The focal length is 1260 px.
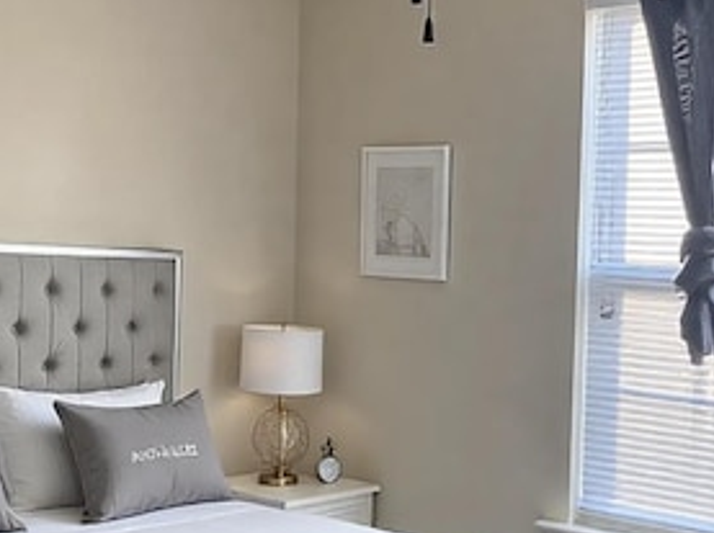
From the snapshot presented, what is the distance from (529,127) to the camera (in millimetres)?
3993

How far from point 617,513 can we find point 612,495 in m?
0.06

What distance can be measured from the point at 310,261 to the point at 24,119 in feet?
3.90

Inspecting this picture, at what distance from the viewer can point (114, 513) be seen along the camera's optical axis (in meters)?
3.54

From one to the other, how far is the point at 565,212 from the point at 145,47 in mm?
1518

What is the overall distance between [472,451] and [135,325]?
1.20 metres

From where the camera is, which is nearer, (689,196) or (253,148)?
(689,196)

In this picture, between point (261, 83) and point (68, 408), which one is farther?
point (261, 83)

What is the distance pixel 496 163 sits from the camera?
161 inches

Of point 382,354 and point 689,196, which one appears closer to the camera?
point 689,196

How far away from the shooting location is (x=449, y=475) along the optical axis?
13.8 ft

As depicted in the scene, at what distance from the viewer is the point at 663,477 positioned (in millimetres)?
3711

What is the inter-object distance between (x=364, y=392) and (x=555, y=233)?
99 cm

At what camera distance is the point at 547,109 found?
3.95 m

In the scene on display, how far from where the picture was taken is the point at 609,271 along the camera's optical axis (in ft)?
12.6

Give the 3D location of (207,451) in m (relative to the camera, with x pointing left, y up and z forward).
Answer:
(0.45, -0.56, 3.83)

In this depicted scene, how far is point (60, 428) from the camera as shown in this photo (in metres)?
3.77

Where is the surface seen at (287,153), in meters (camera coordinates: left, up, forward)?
(0.25, 0.42, 4.74)

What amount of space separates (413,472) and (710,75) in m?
1.71

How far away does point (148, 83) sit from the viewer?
14.2 ft

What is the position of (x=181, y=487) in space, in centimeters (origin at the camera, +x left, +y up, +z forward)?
(51, -65, 370)
